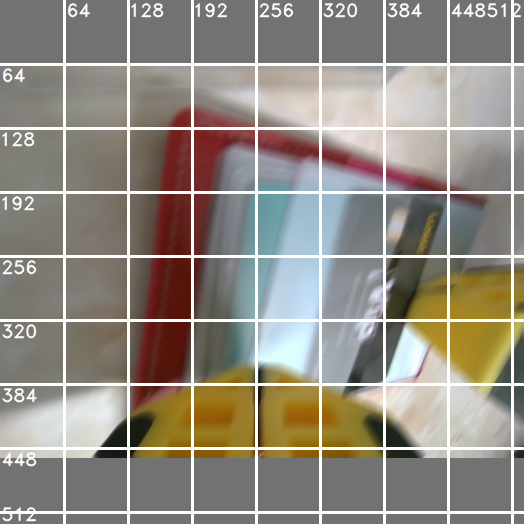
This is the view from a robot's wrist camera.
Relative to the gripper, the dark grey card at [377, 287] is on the right.
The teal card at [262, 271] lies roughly 32 millimeters from the fingertips.
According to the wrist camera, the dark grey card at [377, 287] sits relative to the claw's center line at 9 millimeters up.
